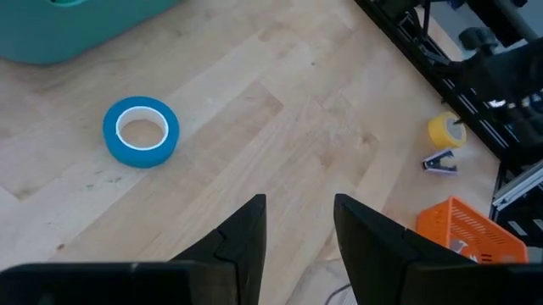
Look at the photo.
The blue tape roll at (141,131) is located 8 in from the end effector's fingertips.
